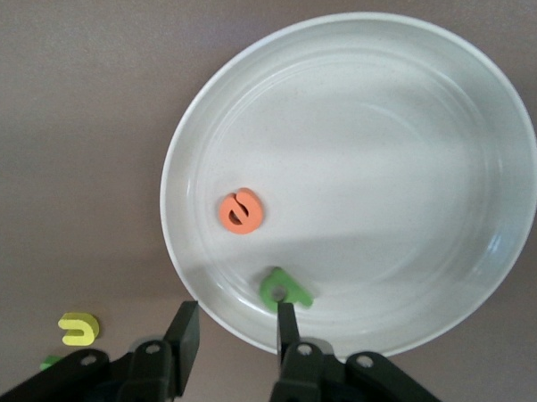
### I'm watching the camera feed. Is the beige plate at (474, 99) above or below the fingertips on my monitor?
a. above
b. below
a.

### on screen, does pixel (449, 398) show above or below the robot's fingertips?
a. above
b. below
b.

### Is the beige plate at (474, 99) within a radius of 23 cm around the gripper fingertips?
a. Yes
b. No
a.

